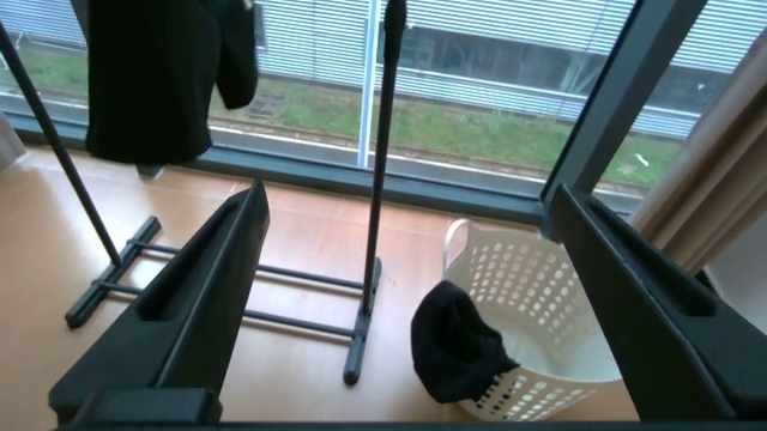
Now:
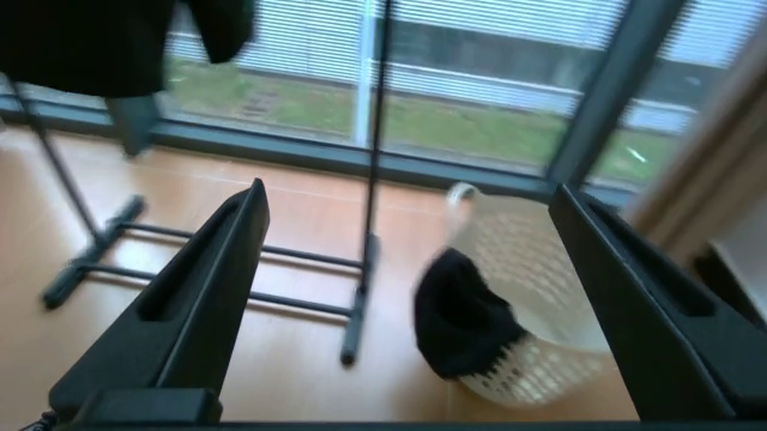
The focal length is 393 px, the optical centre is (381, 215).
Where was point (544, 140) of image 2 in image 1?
[549, 144]
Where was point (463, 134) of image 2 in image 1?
[467, 138]
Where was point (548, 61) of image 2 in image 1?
[552, 65]
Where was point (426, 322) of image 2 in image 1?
[422, 349]
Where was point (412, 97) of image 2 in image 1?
[418, 101]
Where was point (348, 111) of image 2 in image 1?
[353, 115]
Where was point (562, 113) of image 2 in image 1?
[567, 117]
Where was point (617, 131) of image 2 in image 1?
[623, 139]
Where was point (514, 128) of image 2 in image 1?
[519, 132]
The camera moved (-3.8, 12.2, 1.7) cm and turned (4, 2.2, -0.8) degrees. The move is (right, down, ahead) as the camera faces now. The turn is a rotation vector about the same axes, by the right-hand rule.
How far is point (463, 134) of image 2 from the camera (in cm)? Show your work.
Match in image 1: (467, 138)
Lens distortion: small
Without the rotation = (467, 138) rotated by (-4, -2.2, 0.8) degrees = (451, 168)
Shift in y = 168 - 134 = 34 px
Pixels from centre = 168 - 215 = -47 px
Depth = (focal length * move down - pixels from centre * move ahead) / shift = (393 * 12.2 - (-47) * 1.7) / 34 = (4794.6 - (-79.9)) / 34 = 4874.5 / 34 = 143.4 cm
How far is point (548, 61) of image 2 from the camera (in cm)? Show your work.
Match in image 1: (552, 65)
Lens distortion: small
Without the rotation = (552, 65) rotated by (-4, -2.2, 0.8) degrees = (532, 100)
Shift in y = 100 - 61 = 39 px
Pixels from centre = 100 - 215 = -115 px
Depth = (focal length * move down - pixels from centre * move ahead) / shift = (393 * 12.2 - (-115) * 1.7) / 39 = (4794.6 - (-195.5)) / 39 = 4990.1 / 39 = 128.0 cm
